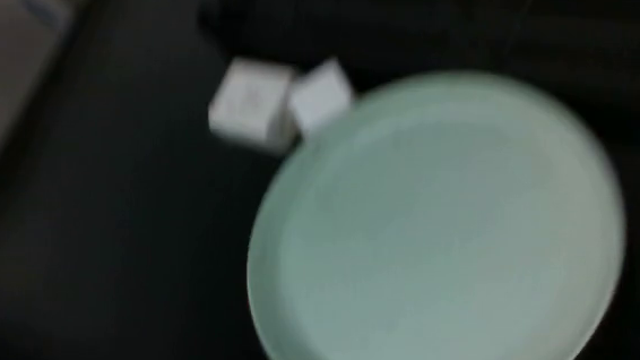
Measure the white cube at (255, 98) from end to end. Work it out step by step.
Actual size ≈ 5.2 cm
Opposite edges: (248, 144), (262, 62)
Size in pixels = sqrt((262 - 248)^2 + (144 - 62)^2) = 83 px
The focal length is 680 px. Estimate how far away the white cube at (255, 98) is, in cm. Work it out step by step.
Depth = focal length * actual size / size in pixels = 680 * 5.2 / 83 = 42.6 cm
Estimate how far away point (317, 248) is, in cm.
39.4
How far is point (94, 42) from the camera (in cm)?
58.3
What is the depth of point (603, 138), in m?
0.34
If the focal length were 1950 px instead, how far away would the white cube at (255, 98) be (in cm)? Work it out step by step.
Depth = focal length * actual size / size in pixels = 1950 * 5.2 / 83 = 122.2 cm
